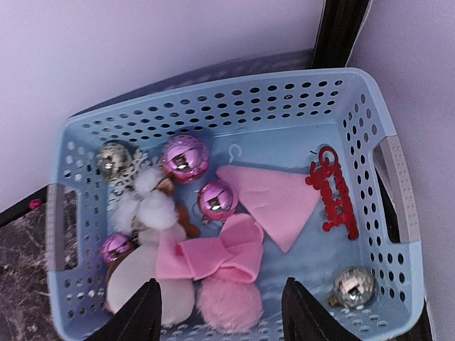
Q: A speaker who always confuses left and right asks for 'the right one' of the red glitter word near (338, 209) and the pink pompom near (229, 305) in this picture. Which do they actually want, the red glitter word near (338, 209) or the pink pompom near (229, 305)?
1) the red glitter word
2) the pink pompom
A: 2
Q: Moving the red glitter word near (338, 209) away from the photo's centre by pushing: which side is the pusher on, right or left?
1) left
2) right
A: 1
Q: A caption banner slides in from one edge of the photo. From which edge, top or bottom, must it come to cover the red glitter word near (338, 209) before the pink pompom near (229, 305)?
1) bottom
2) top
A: 2
